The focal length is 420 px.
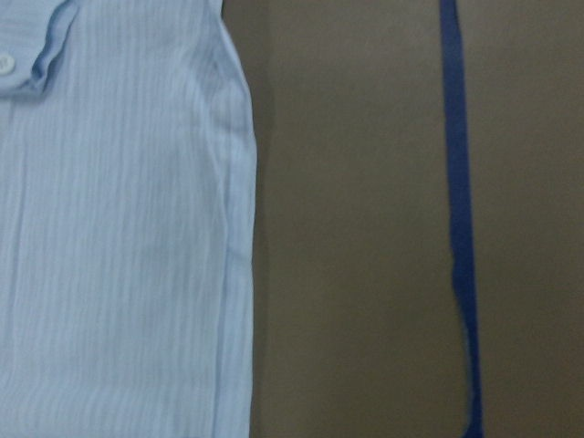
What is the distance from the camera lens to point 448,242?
0.189 metres

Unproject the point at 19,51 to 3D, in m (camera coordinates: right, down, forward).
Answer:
(-0.152, -0.092, 0.233)

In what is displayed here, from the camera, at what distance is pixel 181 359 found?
19.9cm

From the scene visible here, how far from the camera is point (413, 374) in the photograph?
0.183m

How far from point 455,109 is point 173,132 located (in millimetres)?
138

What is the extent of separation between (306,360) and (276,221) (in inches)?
2.58

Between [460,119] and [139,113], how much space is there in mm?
160

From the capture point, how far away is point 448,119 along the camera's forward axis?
196mm

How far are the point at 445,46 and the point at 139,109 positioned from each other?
0.512 ft

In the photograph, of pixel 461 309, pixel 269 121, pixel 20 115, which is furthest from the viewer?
pixel 20 115

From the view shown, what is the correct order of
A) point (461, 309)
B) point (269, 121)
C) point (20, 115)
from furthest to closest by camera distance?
point (20, 115) > point (269, 121) > point (461, 309)

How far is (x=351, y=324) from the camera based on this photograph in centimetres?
19.0

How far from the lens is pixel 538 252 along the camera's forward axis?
18.2 centimetres

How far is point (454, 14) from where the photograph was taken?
0.202 metres

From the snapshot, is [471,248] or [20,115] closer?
[471,248]

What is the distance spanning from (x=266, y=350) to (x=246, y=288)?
3.0cm

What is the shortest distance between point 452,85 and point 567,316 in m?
0.113

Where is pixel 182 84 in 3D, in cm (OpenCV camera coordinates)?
(-5.7, -6.8, 21.7)

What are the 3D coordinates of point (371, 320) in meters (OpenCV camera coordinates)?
(0.035, 0.046, 0.189)

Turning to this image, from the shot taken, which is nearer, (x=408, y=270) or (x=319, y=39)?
(x=408, y=270)

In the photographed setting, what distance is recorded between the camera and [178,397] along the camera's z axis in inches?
7.76

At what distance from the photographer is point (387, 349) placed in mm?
186

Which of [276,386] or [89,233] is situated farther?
[89,233]
